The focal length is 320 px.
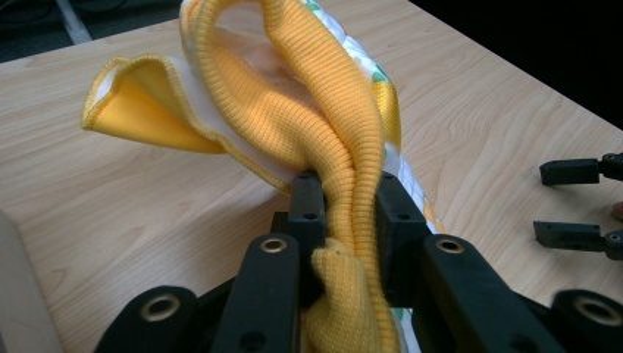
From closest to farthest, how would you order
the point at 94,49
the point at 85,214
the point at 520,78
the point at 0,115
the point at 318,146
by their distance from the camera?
1. the point at 318,146
2. the point at 85,214
3. the point at 0,115
4. the point at 94,49
5. the point at 520,78

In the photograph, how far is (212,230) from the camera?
0.759 feet

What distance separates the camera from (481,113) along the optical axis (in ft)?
1.127

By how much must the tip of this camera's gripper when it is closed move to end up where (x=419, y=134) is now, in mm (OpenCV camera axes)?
(96, -49, 200)

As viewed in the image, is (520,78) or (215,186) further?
(520,78)

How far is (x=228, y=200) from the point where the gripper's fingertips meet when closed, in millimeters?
152

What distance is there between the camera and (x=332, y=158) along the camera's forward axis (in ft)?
0.299

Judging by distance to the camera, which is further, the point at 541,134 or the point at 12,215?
the point at 541,134

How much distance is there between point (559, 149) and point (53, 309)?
44.5cm

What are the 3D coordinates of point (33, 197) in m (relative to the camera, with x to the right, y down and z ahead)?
(-0.202, 0.015, 0.229)

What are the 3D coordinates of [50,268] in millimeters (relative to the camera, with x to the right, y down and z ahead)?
(-168, 59, 203)

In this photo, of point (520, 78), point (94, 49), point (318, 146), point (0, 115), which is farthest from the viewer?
point (520, 78)

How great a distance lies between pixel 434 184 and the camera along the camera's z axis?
0.280 metres

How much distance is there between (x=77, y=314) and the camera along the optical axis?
0.625 feet

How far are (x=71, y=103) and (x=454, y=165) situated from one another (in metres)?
0.352

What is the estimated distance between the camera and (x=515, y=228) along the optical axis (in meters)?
0.263

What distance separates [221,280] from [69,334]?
0.289 feet

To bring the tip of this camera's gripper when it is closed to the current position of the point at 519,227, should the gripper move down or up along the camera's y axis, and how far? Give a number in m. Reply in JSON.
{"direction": "down", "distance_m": 0.035}

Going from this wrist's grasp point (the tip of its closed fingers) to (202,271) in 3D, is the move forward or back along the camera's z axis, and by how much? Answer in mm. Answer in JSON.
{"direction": "forward", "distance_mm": 100}

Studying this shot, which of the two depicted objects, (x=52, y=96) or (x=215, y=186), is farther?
(x=52, y=96)

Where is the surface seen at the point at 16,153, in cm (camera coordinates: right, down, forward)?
(-23.0, -1.8, 24.7)

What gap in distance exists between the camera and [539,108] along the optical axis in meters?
0.363

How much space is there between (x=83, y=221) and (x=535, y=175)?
1.258ft

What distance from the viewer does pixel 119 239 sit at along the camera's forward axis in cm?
22.0

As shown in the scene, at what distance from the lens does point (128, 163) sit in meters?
0.254

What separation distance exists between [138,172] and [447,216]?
0.251 meters

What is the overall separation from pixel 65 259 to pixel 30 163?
0.092 m
